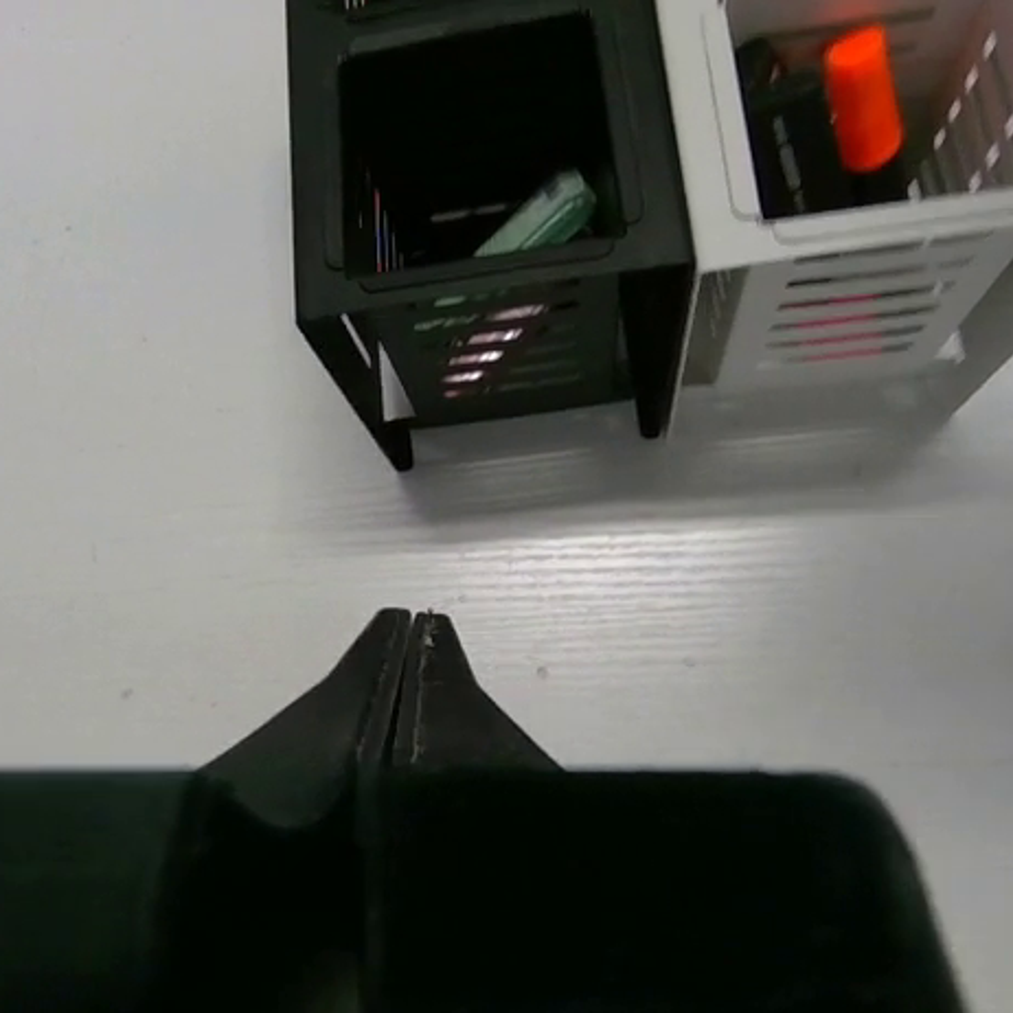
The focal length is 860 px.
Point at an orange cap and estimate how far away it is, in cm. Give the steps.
Location: (864, 99)
Edges: (830, 106), (895, 95)
Span in pixels = √((895 − 830)² + (106 − 95)²) = 66 px
True span ≈ 1.8 cm
Depth = focal length × true span / span in pixels = 860 × 1.8 / 66 = 23.5 cm
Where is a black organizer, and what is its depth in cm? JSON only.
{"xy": [505, 354], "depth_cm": 27.9}
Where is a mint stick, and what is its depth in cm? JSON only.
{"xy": [538, 215], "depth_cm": 29.0}
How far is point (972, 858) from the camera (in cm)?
28.7
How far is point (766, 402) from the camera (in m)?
0.34
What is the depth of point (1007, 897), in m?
0.28
